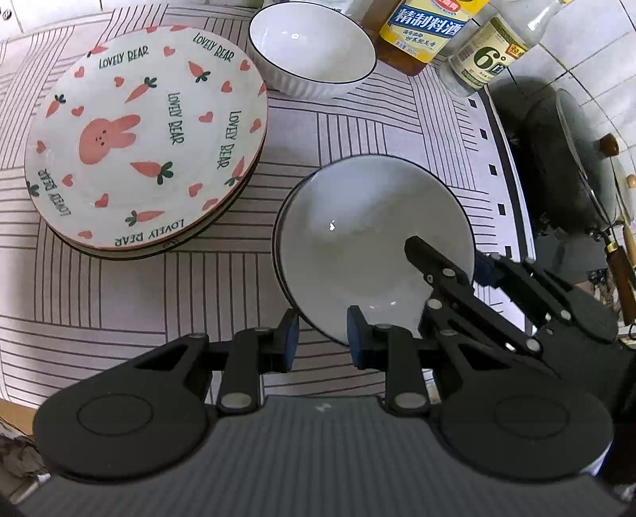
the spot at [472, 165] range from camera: 334 millimetres
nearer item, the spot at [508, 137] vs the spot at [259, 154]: The spot at [259, 154]
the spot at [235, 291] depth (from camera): 209 millimetres
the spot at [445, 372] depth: 78 millimetres
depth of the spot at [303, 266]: 157 millimetres
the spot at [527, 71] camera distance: 374 millimetres
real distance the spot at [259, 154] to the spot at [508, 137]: 486 millimetres
